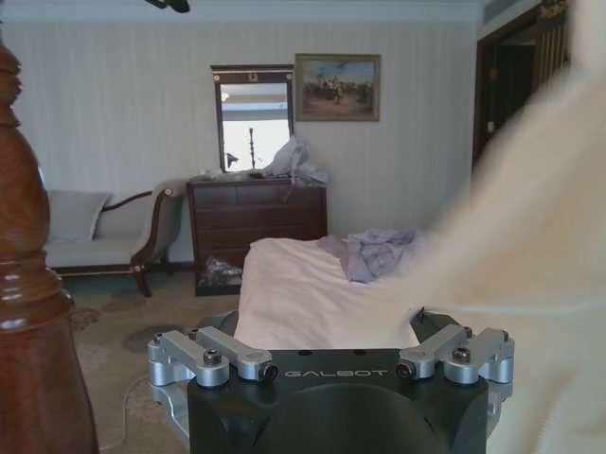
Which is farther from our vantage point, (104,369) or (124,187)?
(124,187)

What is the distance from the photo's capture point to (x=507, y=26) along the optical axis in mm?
3109

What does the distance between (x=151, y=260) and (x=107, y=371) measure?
131.7cm

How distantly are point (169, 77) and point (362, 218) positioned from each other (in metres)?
2.224

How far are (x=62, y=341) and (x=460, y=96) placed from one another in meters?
3.955

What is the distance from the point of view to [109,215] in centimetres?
336.3

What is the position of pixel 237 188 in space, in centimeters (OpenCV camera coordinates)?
(-55.8, -35.6, 307.9)

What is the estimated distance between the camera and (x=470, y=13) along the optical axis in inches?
138.05

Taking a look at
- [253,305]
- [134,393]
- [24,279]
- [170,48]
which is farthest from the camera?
[170,48]

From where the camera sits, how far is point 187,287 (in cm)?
311.2

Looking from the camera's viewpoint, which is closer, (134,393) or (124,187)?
(134,393)

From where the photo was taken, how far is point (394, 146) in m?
3.646

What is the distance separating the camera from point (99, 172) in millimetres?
3416

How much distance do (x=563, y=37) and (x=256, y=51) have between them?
7.825 feet

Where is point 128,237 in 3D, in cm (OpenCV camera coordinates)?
(-158.1, 5.4, 332.7)

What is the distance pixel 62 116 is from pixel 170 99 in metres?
0.968

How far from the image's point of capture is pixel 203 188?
10.005 feet

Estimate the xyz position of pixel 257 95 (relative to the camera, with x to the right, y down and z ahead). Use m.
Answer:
(-0.436, -1.248, 3.392)

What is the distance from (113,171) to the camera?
11.236ft

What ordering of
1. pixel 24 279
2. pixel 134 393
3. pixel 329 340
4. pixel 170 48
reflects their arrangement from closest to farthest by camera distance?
1. pixel 24 279
2. pixel 329 340
3. pixel 134 393
4. pixel 170 48

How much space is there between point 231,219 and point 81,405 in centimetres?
272.2

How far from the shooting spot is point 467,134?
12.126 ft

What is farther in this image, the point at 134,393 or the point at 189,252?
the point at 189,252
